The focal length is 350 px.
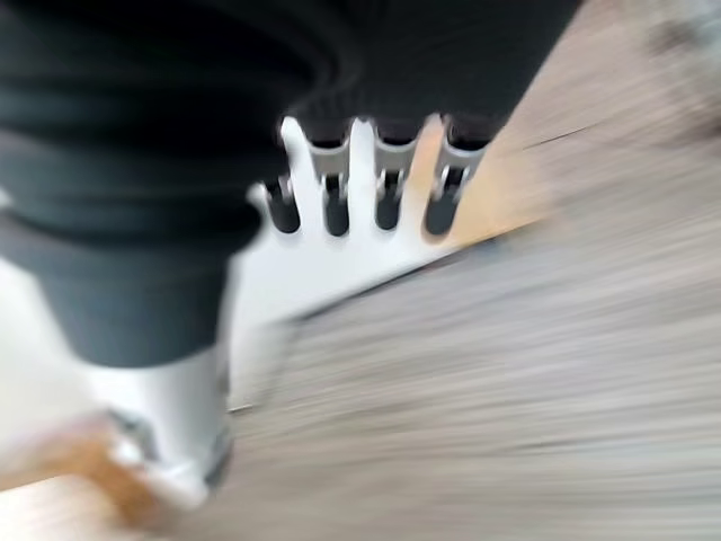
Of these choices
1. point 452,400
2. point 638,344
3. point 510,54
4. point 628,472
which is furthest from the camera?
point 452,400

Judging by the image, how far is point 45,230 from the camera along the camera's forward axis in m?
0.068

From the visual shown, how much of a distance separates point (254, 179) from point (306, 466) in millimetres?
924

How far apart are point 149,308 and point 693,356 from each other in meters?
0.718

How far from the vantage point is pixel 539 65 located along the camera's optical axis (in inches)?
2.63

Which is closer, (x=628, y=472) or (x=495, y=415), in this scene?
(x=628, y=472)

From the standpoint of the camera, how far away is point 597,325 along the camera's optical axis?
651 millimetres

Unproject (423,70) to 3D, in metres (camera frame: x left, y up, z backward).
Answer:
(-0.014, 0.039, -0.064)

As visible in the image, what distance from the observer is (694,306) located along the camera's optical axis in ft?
1.863

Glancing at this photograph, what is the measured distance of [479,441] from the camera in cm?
63.9

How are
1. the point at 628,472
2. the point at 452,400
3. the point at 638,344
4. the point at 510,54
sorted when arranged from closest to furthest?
the point at 510,54, the point at 628,472, the point at 638,344, the point at 452,400

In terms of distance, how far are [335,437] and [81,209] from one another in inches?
35.30

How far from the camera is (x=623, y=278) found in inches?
26.72

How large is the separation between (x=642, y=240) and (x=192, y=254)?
0.893 meters

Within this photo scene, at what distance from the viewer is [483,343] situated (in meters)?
0.784

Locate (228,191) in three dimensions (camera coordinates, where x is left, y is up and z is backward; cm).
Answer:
(2.1, 1.7, -6.3)

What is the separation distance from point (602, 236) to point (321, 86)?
912mm

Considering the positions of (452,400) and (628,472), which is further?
(452,400)

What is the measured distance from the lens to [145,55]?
0.045 meters

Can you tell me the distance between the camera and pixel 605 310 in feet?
2.172

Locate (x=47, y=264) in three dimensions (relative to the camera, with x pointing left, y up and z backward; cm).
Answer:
(5.9, 0.5, -7.1)

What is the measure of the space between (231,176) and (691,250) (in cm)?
85.5

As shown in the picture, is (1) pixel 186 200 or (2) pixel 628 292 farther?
(2) pixel 628 292
